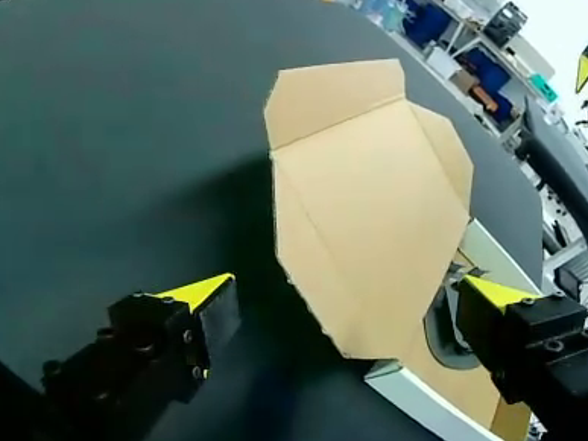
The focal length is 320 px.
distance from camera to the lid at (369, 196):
19.5 cm
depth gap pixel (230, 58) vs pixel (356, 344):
17.4 cm
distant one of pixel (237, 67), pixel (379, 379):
pixel (237, 67)
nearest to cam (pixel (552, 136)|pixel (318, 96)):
pixel (318, 96)
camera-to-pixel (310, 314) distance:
20.9 cm
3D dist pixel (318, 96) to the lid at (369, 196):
6.9 cm
